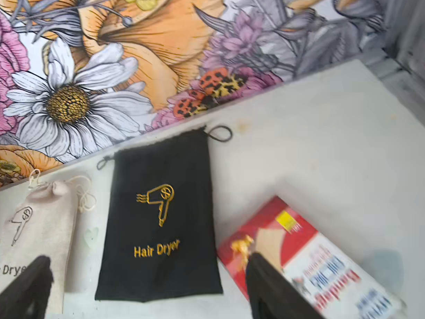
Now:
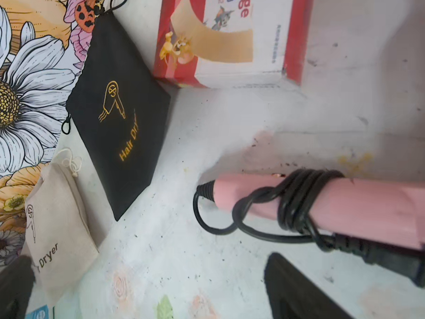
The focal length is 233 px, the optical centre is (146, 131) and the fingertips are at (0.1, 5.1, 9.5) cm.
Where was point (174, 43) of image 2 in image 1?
[249, 250]
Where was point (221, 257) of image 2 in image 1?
out of view
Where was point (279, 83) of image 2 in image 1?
out of view
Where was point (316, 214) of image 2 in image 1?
out of view
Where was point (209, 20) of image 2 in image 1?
[288, 274]
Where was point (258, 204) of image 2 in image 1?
out of view
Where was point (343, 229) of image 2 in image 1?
out of view
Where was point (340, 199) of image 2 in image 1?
out of view
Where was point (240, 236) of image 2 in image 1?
out of view
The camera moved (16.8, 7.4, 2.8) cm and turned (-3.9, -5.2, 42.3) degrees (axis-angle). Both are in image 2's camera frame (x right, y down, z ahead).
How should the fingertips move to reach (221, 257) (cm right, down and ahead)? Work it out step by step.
Same point in image 1: out of view, so can't triangulate
Depth ≈ 23.9 cm
Right of the camera ≈ 7.8 cm
Down from the camera ≈ 12.0 cm
From the fingertips = (right, down, depth) − fingertips = (7.8, 12.0, 23.9) − (0.1, 5.1, 9.5) = (7.7, 6.9, 14.4) cm
Between the fingers? no
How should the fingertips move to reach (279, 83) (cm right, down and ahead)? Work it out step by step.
Same point in image 1: out of view, so can't triangulate
Depth ≈ 18.0 cm
Right of the camera ≈ 10.3 cm
Down from the camera ≈ -3.5 cm
From the fingertips = (right, down, depth) − fingertips = (10.3, -3.5, 18.0) − (0.1, 5.1, 9.5) = (10.2, -8.6, 8.5) cm
Between the fingers? no
